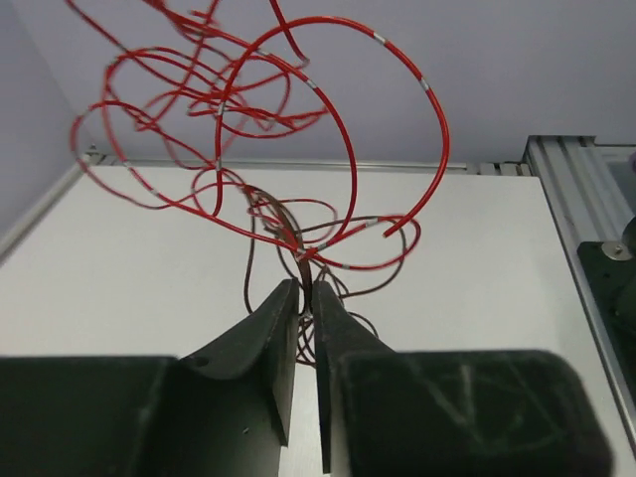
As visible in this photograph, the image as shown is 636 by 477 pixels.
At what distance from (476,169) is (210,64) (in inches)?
16.71

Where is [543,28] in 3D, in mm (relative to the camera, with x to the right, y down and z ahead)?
(269, -261, 466)

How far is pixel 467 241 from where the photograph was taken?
18.13 inches

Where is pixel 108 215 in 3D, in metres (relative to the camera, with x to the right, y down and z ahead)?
(-0.303, -0.041, 0.552)

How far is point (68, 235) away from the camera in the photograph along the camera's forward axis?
0.530 metres

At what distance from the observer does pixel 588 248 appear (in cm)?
43.1

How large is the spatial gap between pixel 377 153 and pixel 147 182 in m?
0.362

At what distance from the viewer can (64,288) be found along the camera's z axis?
466mm

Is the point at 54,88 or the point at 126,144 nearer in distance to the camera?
the point at 54,88

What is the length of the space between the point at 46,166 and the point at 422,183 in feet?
1.930

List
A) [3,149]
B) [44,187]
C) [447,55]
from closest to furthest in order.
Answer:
[447,55] → [3,149] → [44,187]

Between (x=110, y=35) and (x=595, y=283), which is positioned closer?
(x=595, y=283)

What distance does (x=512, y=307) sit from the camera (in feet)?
1.301

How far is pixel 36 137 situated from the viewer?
0.596 m

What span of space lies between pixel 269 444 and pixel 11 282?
0.557 metres

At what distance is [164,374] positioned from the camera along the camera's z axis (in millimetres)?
33

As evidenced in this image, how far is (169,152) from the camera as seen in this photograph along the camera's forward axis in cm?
68.1
